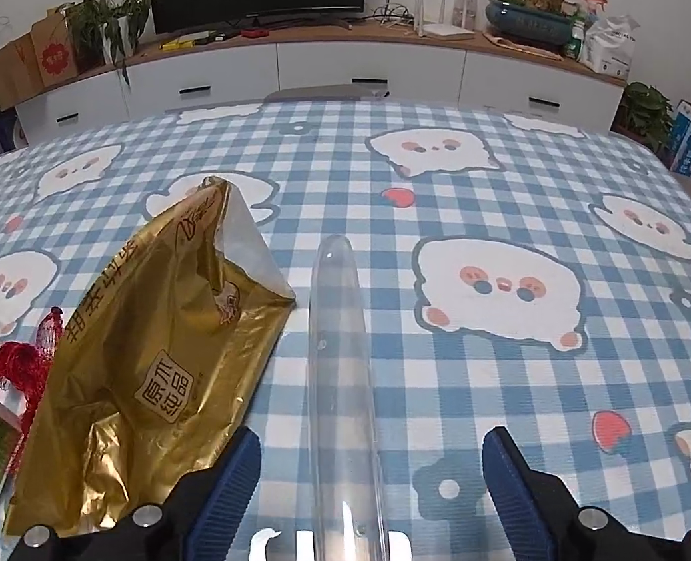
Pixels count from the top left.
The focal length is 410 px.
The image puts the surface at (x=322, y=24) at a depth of 119.1 centimetres.
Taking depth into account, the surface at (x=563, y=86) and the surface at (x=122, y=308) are 141.1 centimetres apart.
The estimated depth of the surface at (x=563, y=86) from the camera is 110.4 centimetres.
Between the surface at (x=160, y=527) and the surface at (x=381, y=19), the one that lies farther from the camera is the surface at (x=381, y=19).
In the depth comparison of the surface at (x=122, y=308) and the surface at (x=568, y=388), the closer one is the surface at (x=122, y=308).
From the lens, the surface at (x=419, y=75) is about 115.5 centimetres away.
